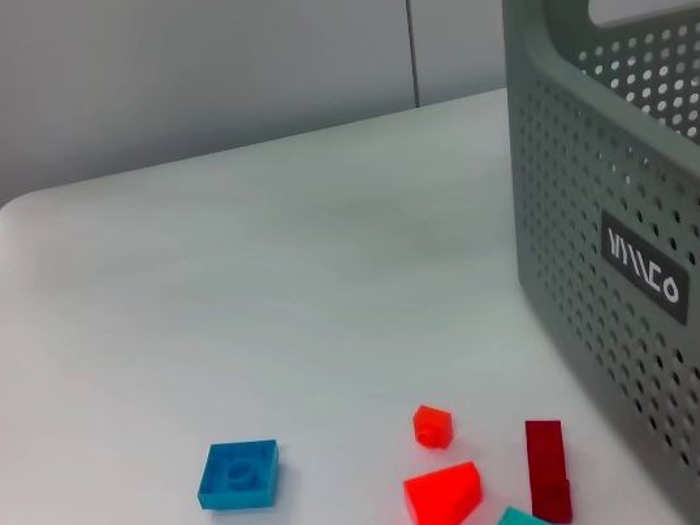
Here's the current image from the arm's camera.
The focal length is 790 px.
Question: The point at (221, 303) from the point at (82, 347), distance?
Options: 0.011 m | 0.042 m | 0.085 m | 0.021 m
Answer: 0.085 m

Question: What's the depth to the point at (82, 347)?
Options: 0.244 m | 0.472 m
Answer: 0.472 m

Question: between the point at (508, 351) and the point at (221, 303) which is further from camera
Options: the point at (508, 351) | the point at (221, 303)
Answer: the point at (221, 303)

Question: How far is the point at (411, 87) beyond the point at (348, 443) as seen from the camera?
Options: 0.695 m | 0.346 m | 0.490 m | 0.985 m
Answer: 0.346 m

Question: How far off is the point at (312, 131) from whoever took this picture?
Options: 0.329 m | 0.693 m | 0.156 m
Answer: 0.693 m

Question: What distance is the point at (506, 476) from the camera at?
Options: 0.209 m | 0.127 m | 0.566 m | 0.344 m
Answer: 0.344 m

